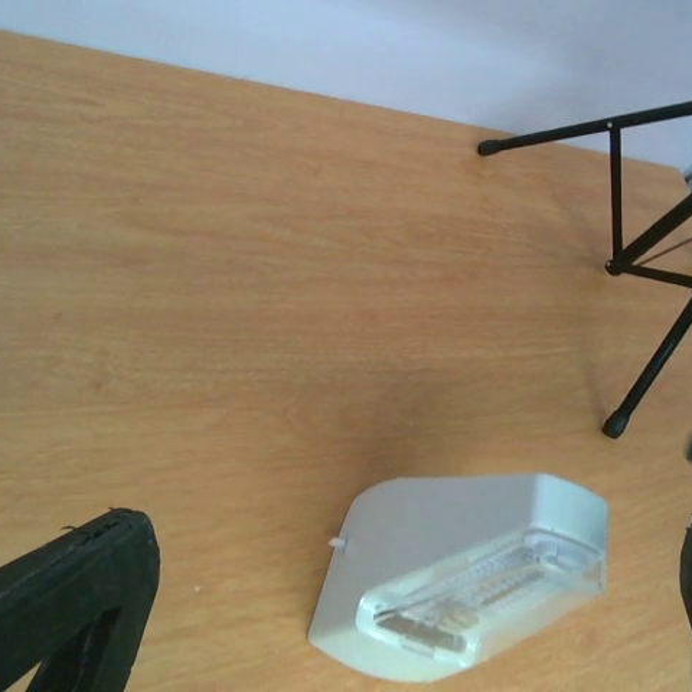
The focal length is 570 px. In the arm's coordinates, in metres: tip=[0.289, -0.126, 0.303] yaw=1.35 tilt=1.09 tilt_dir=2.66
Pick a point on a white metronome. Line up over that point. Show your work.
White metronome: pixel (453, 568)
Where the gripper would land: (191, 653)
Error right in the picture ≈ 0.093 m
Error up in the picture ≈ 0.031 m
Picture right, in the arm's axes = (cos(yaw), sin(yaw)) = (cos(1.35), sin(1.35)) = (0.219, 0.976)
Picture up, in the arm's axes = (-sin(yaw), cos(yaw)) = (-0.976, 0.219)
Move = error right × picture right + error up × picture up = 0.093 × (0.219, 0.976) + 0.031 × (-0.976, 0.219) = (-0.010, 0.098) m
Target = tip + move = (0.289, -0.126) + (-0.010, 0.098) = (0.279, -0.028) m
Length of the move = √((-0.010)² + 0.098²) = 0.099 m
Lined up already (within 0.02 m)? 0.099 ≥ 0.02, so no
